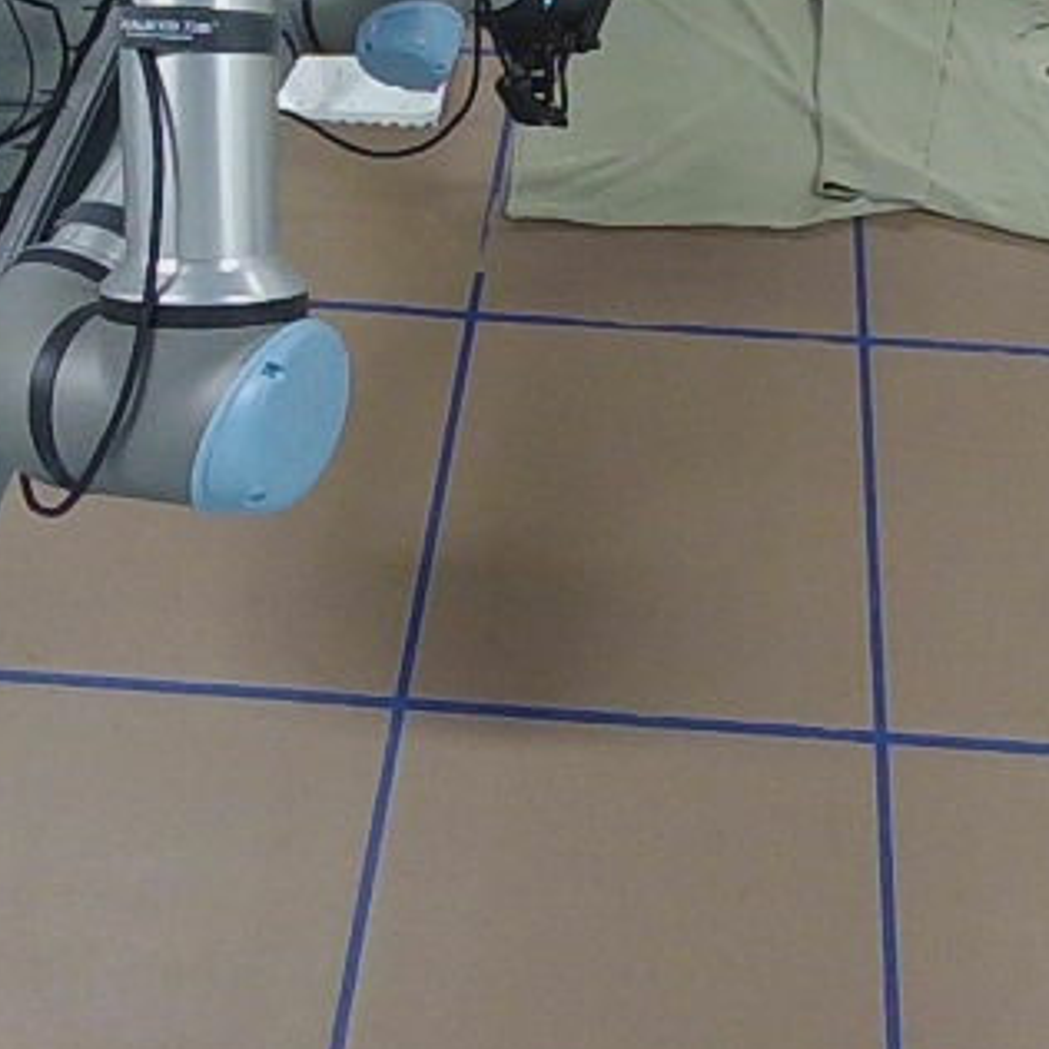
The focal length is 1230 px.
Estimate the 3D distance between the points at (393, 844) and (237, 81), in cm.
60.7
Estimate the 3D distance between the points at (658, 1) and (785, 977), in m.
1.10
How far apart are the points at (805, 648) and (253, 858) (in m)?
0.47
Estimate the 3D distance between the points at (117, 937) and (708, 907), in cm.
44.3
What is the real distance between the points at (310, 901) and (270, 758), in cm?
11.9
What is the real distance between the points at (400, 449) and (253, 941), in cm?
43.1
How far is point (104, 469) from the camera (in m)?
0.70
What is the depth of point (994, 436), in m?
1.18
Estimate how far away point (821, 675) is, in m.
1.03
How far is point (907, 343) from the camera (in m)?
1.23
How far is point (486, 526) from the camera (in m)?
1.12
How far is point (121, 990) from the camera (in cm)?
89.7
